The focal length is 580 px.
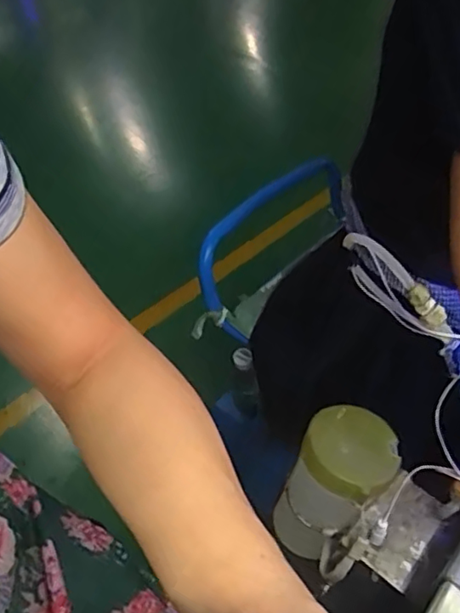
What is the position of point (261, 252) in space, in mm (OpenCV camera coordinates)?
(79, -133, 1466)

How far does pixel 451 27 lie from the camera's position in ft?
1.475

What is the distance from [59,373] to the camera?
0.338 meters

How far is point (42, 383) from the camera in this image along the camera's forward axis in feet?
1.178

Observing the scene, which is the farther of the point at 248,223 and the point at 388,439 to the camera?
the point at 248,223

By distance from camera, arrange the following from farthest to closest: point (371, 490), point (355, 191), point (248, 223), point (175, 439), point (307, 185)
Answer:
point (248, 223) → point (307, 185) → point (355, 191) → point (371, 490) → point (175, 439)

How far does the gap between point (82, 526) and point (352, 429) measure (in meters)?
0.234

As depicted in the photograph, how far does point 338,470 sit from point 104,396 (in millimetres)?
186

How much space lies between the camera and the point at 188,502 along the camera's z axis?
28.7 cm

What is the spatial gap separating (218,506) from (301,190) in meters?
1.122

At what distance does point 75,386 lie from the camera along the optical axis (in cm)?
34.3

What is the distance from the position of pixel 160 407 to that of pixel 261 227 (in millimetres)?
1151

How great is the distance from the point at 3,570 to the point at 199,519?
0.174m

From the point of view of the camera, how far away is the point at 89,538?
18.51 inches

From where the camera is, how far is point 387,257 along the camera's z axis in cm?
37.1

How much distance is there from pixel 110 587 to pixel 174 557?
203 millimetres

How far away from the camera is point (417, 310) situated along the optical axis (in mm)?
353

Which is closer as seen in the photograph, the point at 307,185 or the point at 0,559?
the point at 0,559

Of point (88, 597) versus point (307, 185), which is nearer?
point (88, 597)

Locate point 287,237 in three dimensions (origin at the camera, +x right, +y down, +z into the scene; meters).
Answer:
(0.141, -0.167, 1.428)

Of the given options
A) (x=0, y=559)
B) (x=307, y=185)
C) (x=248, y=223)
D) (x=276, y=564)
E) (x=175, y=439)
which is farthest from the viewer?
(x=248, y=223)

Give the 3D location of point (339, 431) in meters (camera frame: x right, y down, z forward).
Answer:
(0.084, 0.096, 0.445)

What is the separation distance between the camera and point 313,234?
137.8cm
